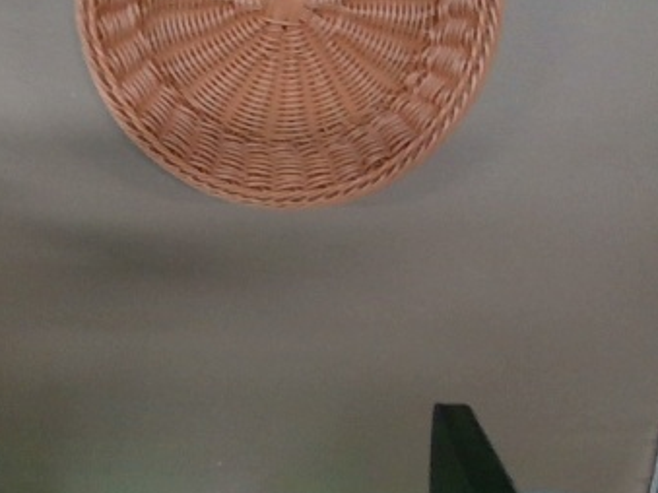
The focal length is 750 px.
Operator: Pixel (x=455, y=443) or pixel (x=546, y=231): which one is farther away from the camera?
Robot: pixel (x=546, y=231)
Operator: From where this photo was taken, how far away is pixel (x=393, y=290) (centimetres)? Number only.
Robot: 65.1
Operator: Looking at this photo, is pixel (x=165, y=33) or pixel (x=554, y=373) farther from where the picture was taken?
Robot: pixel (x=554, y=373)
